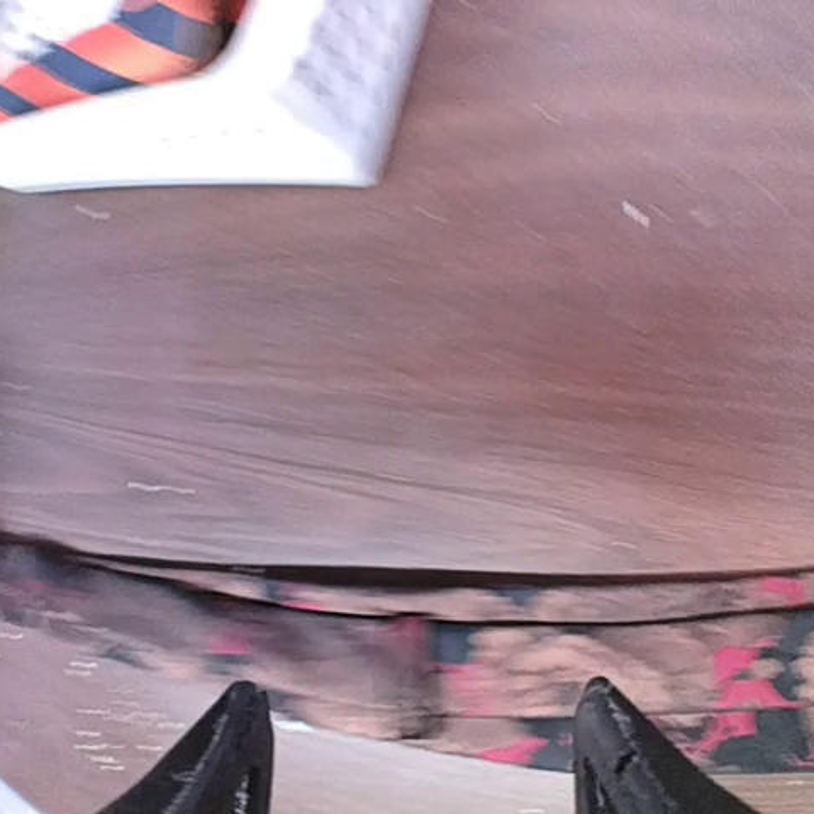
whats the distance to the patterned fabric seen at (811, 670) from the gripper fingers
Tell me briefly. 14.4 centimetres from the fingertips.
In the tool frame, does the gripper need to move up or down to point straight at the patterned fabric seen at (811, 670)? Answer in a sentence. It's down.
